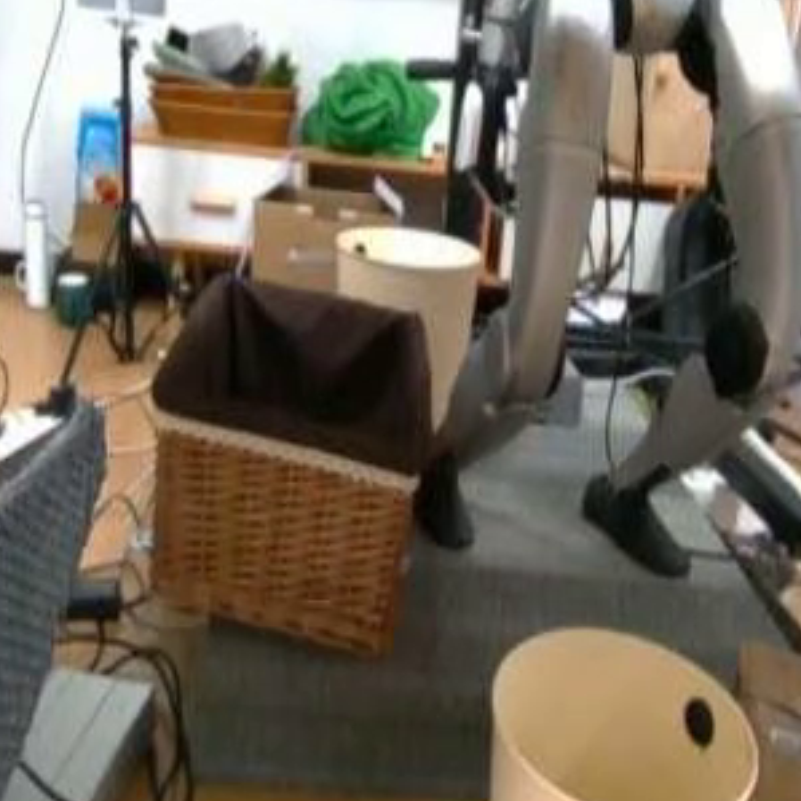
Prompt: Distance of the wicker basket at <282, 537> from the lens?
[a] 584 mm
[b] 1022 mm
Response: b

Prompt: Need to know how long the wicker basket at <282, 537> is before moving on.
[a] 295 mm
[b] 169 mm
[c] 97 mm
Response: a

